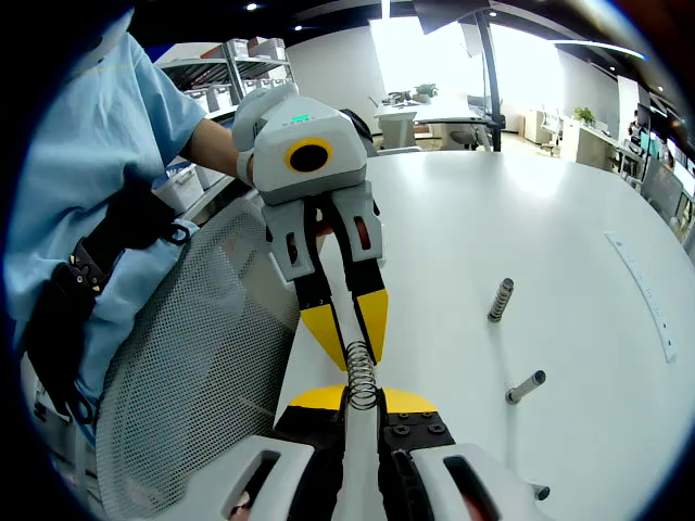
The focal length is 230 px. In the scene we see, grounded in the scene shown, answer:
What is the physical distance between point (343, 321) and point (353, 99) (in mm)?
4616

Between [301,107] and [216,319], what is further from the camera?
[216,319]

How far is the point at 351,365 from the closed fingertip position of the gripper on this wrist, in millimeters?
15

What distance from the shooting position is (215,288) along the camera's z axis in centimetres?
24.3

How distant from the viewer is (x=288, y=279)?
0.493 feet

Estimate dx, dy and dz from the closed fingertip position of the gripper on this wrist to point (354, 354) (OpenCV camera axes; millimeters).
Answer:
(-6, -9, 22)

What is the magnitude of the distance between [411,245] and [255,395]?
0.30 meters

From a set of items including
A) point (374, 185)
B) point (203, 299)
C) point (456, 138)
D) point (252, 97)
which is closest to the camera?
point (252, 97)

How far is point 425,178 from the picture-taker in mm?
490

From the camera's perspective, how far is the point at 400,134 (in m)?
2.11

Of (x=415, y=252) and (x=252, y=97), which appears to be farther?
(x=415, y=252)

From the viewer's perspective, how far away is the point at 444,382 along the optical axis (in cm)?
19.2

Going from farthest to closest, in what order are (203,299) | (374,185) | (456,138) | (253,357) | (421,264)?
(456,138), (374,185), (421,264), (253,357), (203,299)

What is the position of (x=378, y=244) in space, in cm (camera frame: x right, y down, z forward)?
(1.5, -2.2, 15.8)

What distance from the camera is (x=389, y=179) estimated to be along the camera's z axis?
0.52 m

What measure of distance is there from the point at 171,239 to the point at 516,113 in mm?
5140

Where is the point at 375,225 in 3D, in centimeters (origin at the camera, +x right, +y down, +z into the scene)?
(1.3, -3.7, 16.2)

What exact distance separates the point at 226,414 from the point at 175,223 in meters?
0.23

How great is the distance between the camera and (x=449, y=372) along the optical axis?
0.646 ft

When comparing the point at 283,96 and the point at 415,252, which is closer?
the point at 283,96

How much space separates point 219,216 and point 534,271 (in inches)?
16.91

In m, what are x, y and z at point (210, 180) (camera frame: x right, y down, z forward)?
(-1.079, -0.699, 1.326)

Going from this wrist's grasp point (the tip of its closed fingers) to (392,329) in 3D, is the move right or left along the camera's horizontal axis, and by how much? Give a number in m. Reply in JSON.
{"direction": "right", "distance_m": 0.034}

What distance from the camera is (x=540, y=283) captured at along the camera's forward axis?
233 mm

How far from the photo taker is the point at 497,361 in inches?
7.44

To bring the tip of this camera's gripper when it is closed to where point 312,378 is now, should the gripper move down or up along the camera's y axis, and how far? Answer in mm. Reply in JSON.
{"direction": "down", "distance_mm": 46}

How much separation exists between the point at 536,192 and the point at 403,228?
346 millimetres
